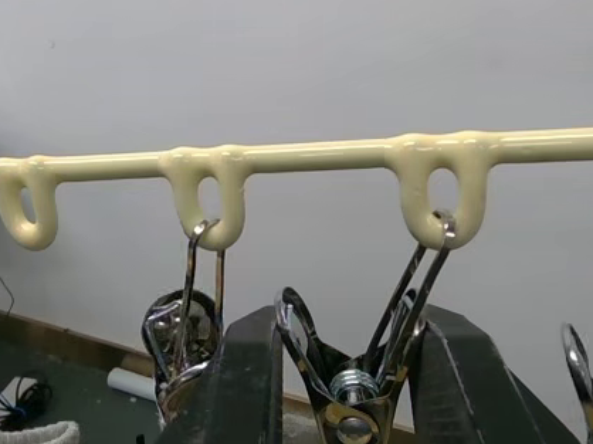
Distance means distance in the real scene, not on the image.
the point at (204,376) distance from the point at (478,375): 37 mm
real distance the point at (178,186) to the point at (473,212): 54 mm
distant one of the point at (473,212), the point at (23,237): the point at (23,237)
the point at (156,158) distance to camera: 108 mm
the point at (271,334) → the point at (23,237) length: 70 mm
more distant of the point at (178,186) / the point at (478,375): the point at (178,186)
